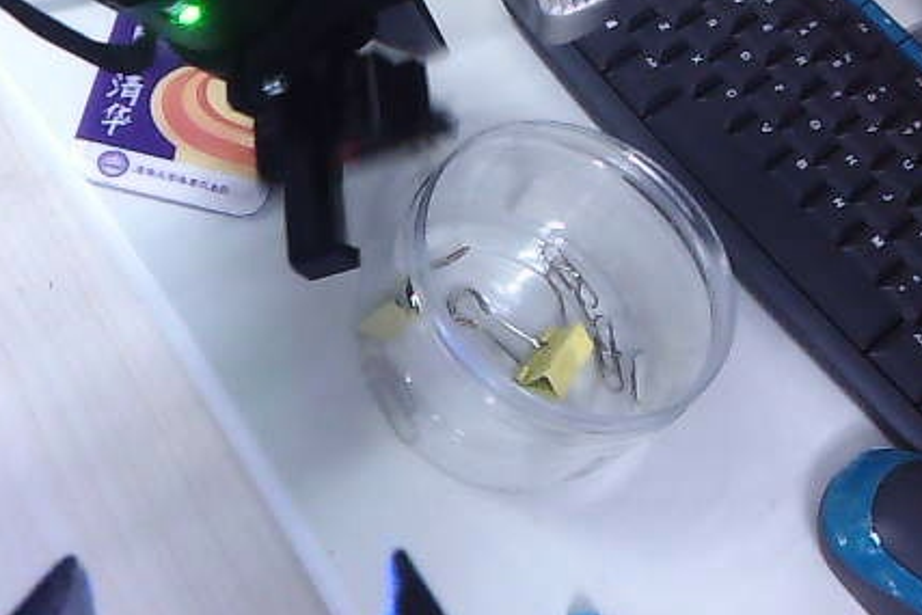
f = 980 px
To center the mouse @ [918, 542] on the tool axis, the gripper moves 7 inches right and 7 inches down.
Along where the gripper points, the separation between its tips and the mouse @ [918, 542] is 5 inches.
